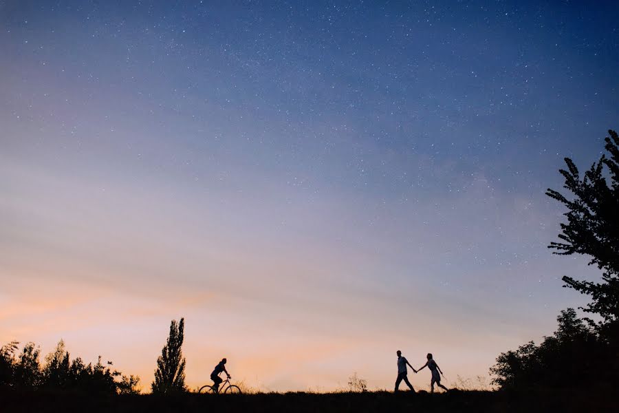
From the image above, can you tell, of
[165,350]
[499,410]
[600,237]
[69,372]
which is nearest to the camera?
[499,410]

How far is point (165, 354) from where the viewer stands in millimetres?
57438

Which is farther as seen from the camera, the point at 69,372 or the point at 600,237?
the point at 69,372

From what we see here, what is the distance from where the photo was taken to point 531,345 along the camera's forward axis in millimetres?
62500

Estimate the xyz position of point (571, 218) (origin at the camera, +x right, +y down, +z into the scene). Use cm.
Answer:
(1479, 68, 2372)

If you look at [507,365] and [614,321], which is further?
[507,365]

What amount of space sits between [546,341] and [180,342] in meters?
50.1

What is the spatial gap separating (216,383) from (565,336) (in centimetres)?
3377

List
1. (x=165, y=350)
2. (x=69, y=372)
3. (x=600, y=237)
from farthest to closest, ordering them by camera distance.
(x=165, y=350) > (x=69, y=372) > (x=600, y=237)

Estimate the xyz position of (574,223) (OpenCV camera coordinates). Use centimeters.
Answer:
(1483, 94, 2353)

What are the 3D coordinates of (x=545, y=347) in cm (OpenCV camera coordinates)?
(3090, 1845, 5519)

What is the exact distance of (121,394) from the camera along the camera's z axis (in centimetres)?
2308

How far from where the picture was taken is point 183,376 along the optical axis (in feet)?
189

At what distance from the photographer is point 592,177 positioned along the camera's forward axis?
2344cm

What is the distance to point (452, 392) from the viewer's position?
21984 millimetres

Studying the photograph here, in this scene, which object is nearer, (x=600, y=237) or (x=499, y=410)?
(x=499, y=410)

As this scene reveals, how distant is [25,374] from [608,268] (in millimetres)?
41313

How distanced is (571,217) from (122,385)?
128 ft

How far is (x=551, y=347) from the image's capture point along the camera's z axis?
5166cm

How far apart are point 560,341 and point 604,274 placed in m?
27.1

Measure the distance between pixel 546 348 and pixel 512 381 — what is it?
6.37 meters

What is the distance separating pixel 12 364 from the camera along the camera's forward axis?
3166 centimetres

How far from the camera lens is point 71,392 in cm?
2258
